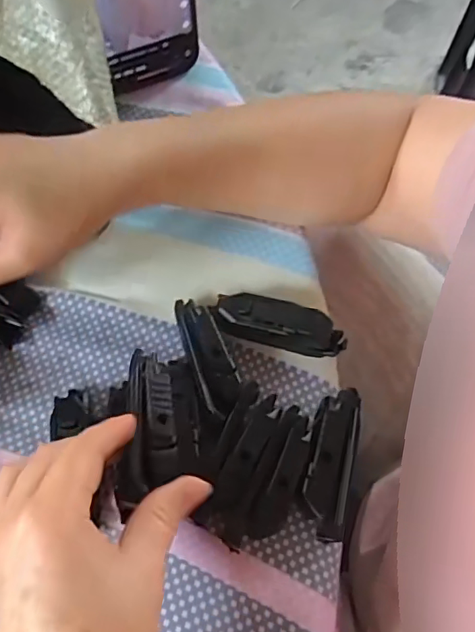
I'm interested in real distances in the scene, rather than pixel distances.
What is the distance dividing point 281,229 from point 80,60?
15.4 cm

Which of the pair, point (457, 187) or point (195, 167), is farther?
point (457, 187)

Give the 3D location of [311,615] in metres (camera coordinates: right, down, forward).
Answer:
(0.036, 0.149, 0.251)

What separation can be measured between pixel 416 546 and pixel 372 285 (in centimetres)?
20.3

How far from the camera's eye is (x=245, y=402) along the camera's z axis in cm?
28.7

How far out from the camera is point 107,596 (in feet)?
0.53

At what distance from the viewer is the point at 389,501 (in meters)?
0.42

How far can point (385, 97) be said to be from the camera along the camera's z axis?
1.178 ft

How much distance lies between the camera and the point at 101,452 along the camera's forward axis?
0.671 ft

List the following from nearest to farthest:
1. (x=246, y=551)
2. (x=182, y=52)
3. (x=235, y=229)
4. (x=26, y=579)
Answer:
1. (x=26, y=579)
2. (x=246, y=551)
3. (x=235, y=229)
4. (x=182, y=52)

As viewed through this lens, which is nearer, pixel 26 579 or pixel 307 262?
pixel 26 579

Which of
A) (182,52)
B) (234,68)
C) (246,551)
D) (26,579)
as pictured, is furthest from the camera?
(234,68)

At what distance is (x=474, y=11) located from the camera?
4.581 ft

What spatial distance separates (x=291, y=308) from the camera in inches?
12.12

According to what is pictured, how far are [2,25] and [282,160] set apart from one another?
184 mm

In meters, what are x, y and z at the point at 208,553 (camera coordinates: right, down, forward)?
(-0.015, 0.124, 0.261)

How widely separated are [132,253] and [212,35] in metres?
1.54

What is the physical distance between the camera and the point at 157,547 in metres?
0.19

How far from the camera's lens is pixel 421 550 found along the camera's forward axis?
0.967ft

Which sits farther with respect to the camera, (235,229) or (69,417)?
(235,229)

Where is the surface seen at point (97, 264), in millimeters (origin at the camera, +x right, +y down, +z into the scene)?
(-91, -31, 337)

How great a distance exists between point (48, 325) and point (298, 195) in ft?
0.55

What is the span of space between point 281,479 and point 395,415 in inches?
8.71
